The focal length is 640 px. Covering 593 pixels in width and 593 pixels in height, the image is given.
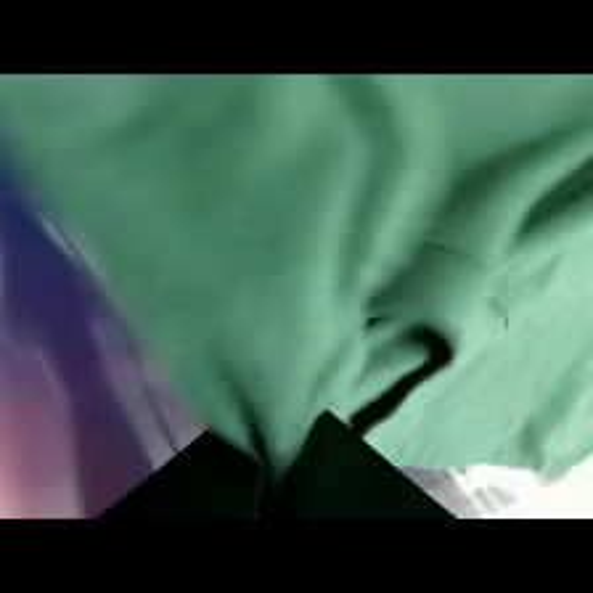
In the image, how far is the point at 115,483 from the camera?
0.816 feet

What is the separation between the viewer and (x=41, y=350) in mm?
200

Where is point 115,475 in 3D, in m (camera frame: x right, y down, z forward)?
(-0.062, 0.065, 0.246)

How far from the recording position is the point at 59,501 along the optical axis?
244 mm

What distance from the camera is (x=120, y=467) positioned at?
9.61 inches

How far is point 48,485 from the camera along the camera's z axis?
0.24m

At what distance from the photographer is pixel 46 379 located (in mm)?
207

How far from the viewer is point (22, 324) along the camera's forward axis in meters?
0.19

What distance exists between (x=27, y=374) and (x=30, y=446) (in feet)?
0.11

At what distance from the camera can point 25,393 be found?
8.17 inches

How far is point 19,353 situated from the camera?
0.647ft

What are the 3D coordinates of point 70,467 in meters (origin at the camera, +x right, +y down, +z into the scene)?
(-0.076, 0.059, 0.235)

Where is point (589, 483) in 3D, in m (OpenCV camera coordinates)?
(0.201, 0.114, 0.409)
